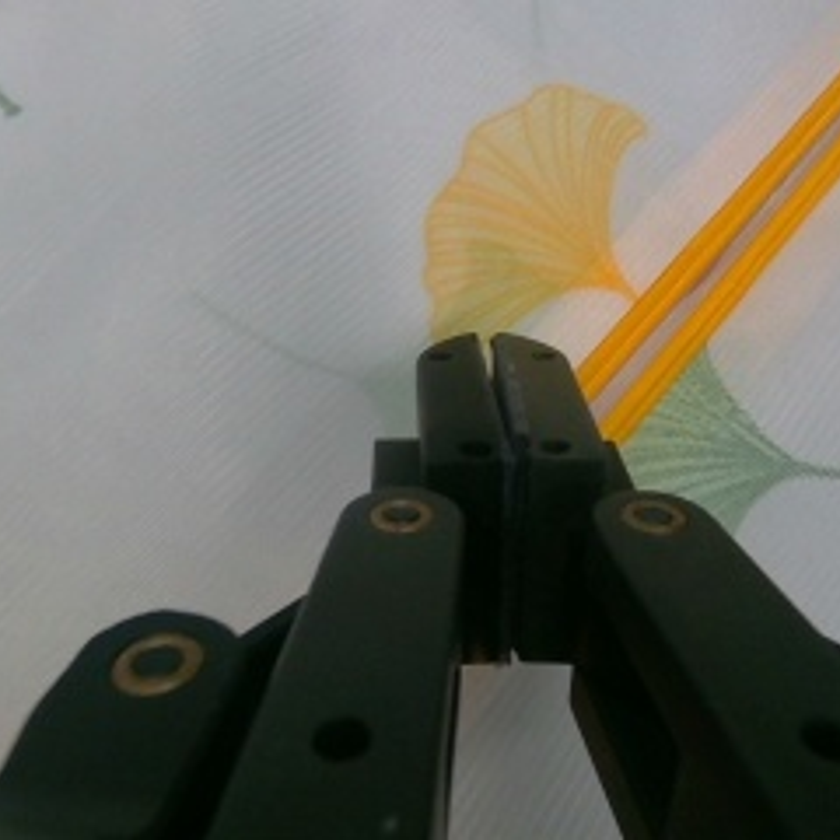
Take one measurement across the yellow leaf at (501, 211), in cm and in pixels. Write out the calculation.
Real size: about 3.0 cm
Edges: (428, 211), (610, 211)
Size in the image = 610 - 428 = 182 px
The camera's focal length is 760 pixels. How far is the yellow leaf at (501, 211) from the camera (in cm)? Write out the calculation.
Depth = focal length * real size / size in the image = 760 * 3.0 / 182 = 12.5 cm
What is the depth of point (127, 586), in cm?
10.6
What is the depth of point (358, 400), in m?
0.115
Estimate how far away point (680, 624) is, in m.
0.060
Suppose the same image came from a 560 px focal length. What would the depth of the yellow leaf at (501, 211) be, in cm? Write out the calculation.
Depth = focal length * real size / size in the image = 560 * 3.0 / 182 = 9.2 cm
